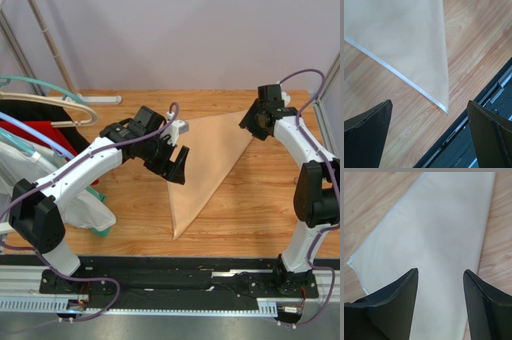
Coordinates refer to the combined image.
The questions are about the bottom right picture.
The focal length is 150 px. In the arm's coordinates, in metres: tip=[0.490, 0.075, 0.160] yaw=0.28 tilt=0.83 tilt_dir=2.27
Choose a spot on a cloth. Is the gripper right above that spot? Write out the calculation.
Cloth: pixel (433, 231)
Going straight down, the gripper lands at: (471, 254)
Gap right in the picture ≈ -0.075 m
Gap up in the picture ≈ 0.041 m
Picture right, in the arm's axes = (cos(yaw), sin(yaw)) = (cos(0.28), sin(0.28)) = (0.961, 0.276)
Picture up, in the arm's axes = (-sin(yaw), cos(yaw)) = (-0.276, 0.961)
Move = gap right × picture right + gap up × picture up = -0.075 × (0.961, 0.276) + 0.041 × (-0.276, 0.961) = (-0.083, 0.019) m
New position = tip + move = (0.490, 0.075) + (-0.083, 0.019) = (0.407, 0.094) m
Distance to move = √((-0.083)² + 0.019²) = 0.085 m
Lined up (within 0.02 m)? 0.085 ≥ 0.02, so no
